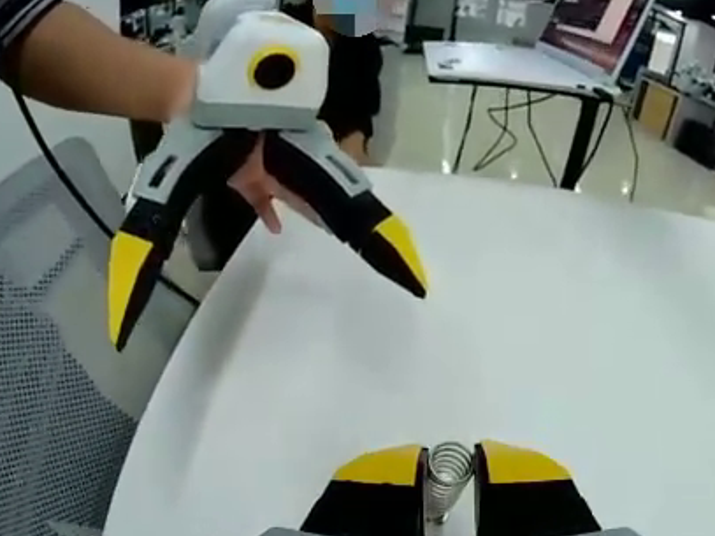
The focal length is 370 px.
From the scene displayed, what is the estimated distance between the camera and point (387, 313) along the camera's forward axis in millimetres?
278

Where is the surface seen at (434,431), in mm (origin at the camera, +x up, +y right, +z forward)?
(-95, 42, 199)

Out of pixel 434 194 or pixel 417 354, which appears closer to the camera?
pixel 417 354

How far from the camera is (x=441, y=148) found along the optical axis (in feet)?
8.24

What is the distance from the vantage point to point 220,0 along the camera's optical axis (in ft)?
0.51

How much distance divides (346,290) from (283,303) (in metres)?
0.05

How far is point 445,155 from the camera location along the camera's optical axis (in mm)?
2420

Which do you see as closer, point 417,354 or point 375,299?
point 417,354

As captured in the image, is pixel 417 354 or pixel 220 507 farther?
pixel 417 354

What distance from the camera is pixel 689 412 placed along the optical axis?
174mm

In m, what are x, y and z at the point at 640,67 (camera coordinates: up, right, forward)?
(2.961, 3.741, 3.547)

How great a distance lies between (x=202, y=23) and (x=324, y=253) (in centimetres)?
22.4

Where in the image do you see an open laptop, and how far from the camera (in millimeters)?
(608, 11), 362 millimeters

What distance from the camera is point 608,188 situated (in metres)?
2.18

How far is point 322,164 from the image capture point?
0.21m

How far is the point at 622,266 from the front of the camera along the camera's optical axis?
31.2 cm

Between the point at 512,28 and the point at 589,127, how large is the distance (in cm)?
483.4

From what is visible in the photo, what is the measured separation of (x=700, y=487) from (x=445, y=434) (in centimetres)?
18.0
